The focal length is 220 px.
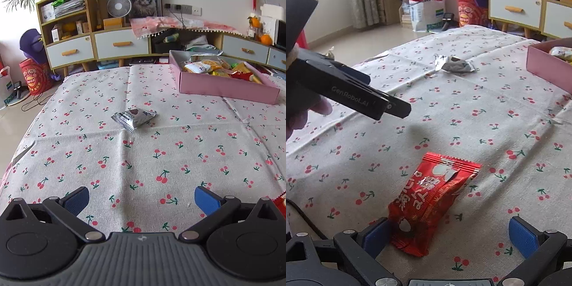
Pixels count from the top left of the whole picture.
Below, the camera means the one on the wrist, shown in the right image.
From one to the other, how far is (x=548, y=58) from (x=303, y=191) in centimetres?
35.6

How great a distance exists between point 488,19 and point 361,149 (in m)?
1.544

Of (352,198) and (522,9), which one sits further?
(522,9)

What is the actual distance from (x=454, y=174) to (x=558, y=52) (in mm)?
270

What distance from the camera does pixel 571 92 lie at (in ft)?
0.857

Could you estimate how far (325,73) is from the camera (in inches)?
6.01

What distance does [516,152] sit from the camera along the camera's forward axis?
0.624 ft

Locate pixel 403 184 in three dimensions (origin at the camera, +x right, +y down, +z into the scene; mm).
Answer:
(-22, 35, 181)

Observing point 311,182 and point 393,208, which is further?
point 311,182

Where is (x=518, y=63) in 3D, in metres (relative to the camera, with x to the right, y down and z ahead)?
(0.154, -0.144, 0.341)

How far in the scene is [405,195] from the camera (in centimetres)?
14.6

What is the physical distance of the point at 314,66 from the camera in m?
0.150

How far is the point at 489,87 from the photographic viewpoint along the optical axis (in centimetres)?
28.3

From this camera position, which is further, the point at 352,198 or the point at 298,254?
the point at 352,198

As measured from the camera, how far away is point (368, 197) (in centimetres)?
17.6

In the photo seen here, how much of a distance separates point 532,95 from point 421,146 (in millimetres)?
165

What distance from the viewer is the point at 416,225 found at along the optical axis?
0.443ft
